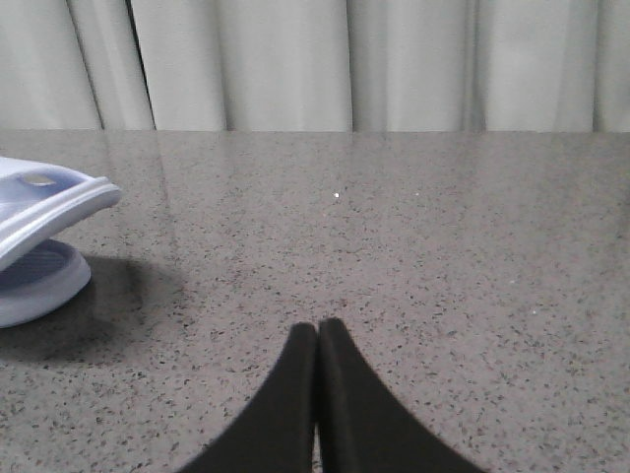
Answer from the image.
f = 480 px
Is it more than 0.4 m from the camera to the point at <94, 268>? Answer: No.
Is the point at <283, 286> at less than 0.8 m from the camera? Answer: Yes.
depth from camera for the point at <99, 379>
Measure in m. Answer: Approximately 0.244 m.
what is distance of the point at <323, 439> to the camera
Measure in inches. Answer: Approximately 3.7 in.
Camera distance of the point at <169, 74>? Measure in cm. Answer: Approximately 61.3 cm.
